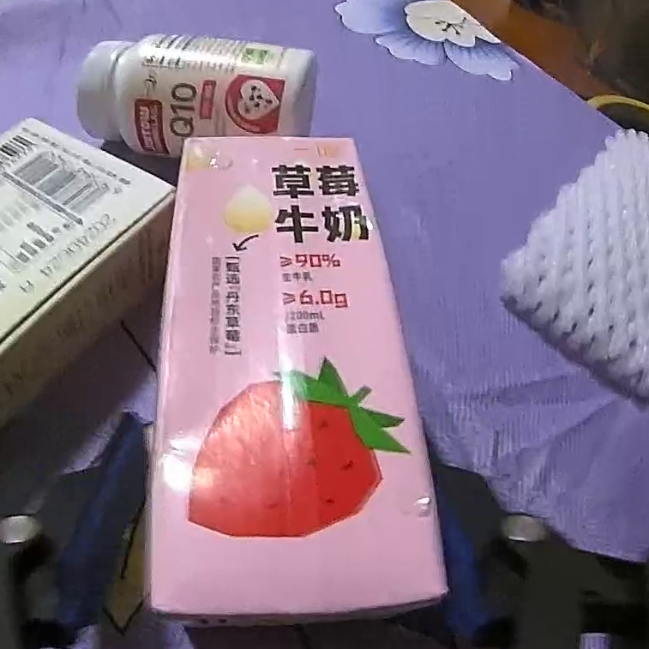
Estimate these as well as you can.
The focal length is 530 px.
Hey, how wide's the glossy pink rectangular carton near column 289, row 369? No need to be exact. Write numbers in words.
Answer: five centimetres
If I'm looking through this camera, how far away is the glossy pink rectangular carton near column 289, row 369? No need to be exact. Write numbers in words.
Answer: ten centimetres
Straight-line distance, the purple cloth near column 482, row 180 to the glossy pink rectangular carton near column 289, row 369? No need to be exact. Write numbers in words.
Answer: fifteen centimetres
